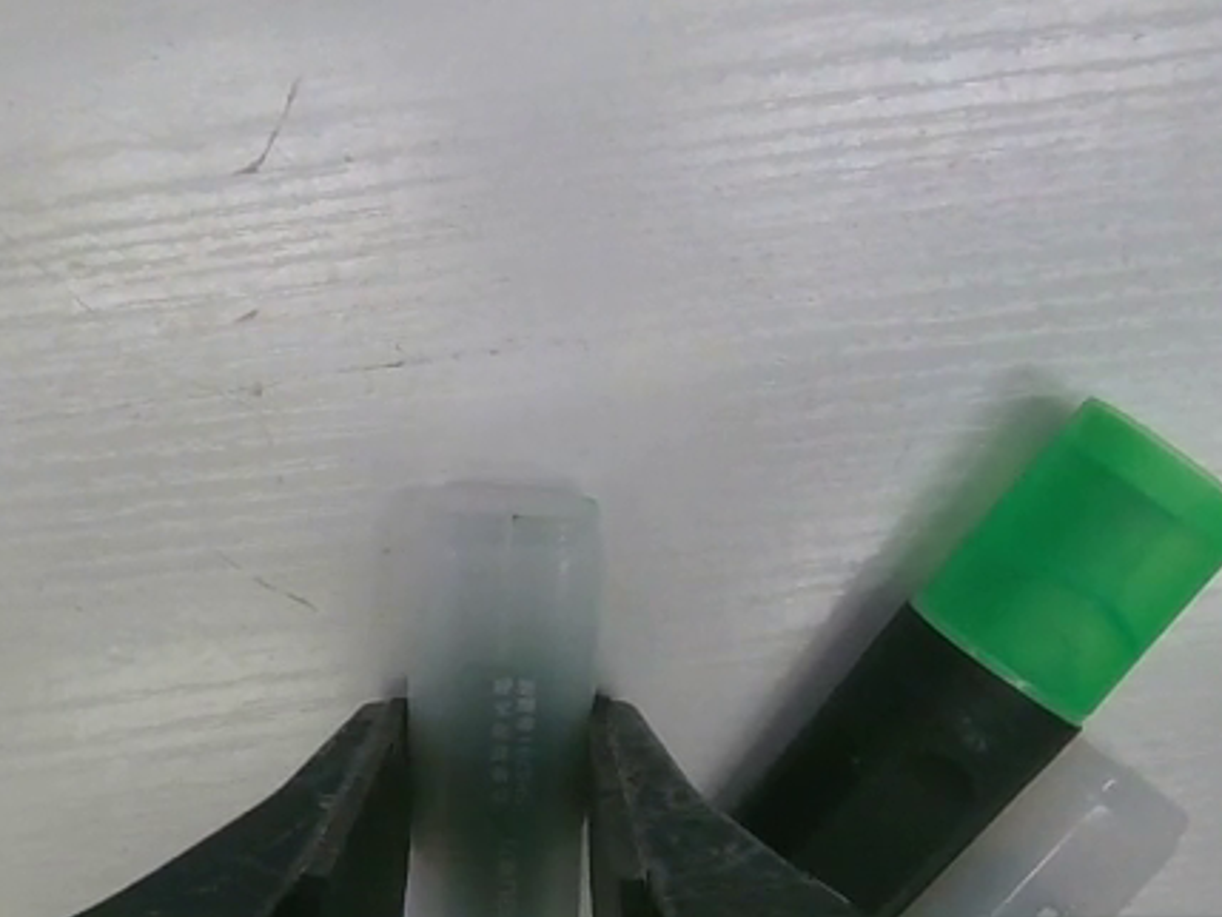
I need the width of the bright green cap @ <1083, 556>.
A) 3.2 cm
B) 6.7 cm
A)
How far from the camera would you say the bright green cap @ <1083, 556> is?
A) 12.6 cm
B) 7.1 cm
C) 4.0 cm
A)
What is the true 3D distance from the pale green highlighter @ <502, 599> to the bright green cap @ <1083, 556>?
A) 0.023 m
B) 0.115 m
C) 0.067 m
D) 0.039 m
C)
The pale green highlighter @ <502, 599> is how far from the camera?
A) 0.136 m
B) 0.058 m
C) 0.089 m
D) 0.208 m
A)
